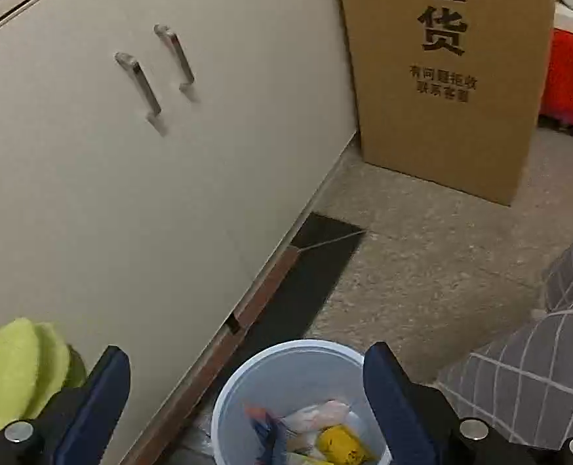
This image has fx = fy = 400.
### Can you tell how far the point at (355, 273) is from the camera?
around 36.1 inches

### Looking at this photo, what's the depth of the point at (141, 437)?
around 26.9 inches

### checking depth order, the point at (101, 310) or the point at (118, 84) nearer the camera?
the point at (118, 84)

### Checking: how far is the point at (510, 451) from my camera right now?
around 2.6 inches

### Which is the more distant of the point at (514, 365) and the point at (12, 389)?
the point at (514, 365)

